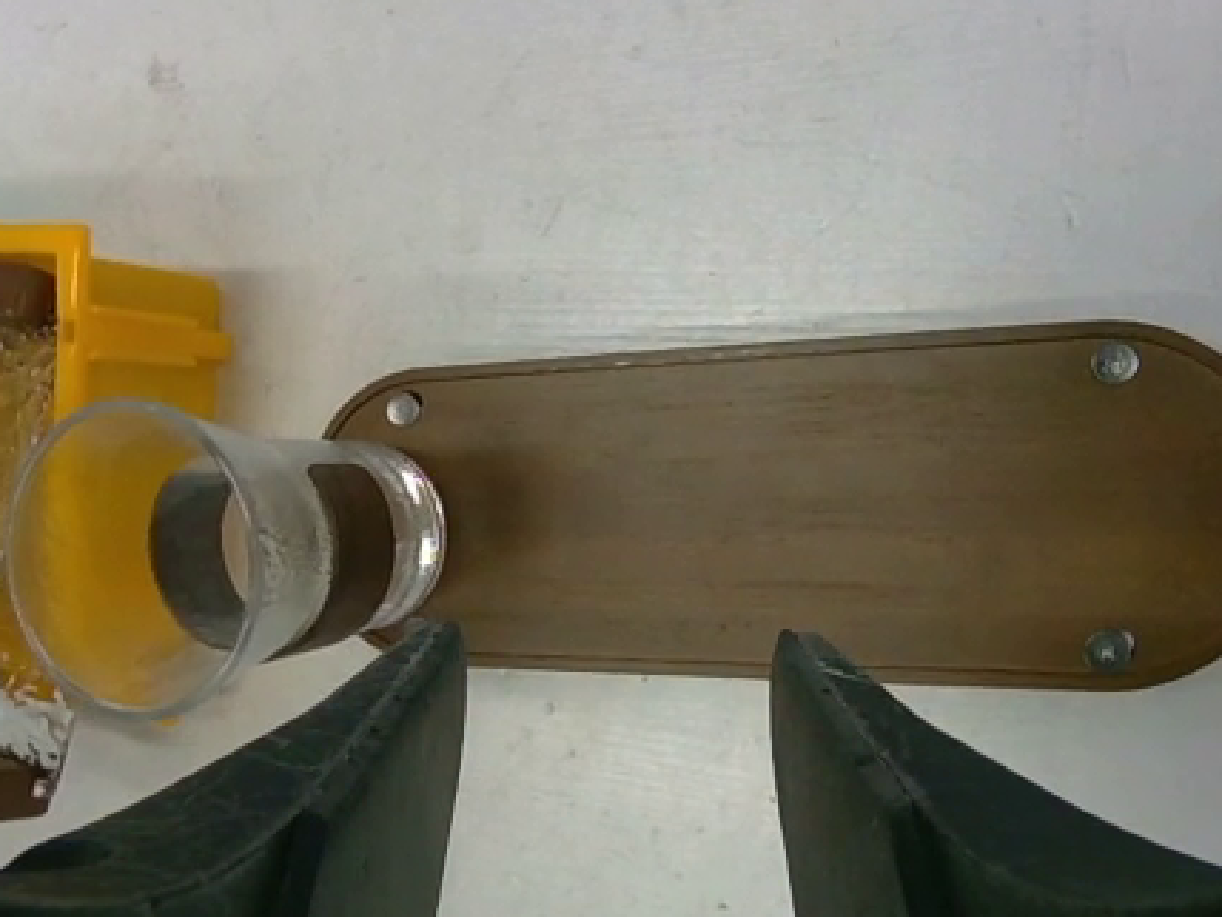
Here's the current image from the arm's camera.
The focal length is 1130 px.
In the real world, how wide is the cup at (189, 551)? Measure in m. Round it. 0.07
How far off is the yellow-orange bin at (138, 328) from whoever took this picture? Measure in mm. 389
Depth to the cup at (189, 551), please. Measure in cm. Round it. 35
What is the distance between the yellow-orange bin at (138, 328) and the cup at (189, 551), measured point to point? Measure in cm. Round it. 9
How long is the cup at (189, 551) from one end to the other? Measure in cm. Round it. 12
